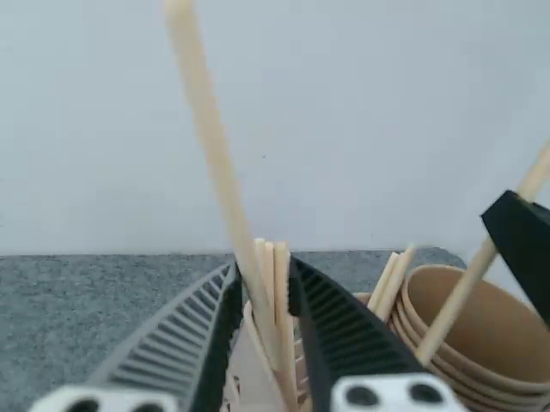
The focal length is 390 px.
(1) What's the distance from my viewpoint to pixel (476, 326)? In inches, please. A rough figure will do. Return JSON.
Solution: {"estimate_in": 8}
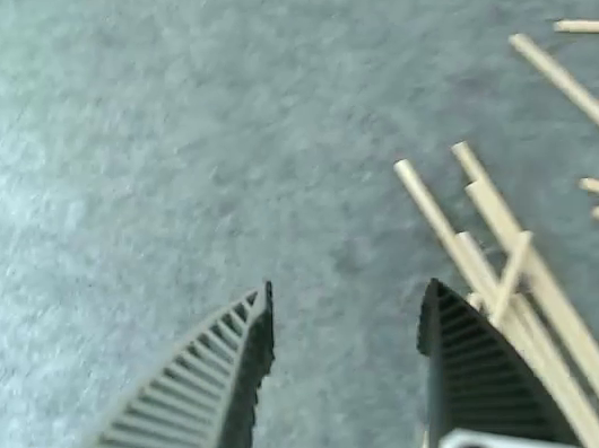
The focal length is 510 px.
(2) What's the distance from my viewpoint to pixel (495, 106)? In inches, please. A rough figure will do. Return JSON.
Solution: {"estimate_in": 11}
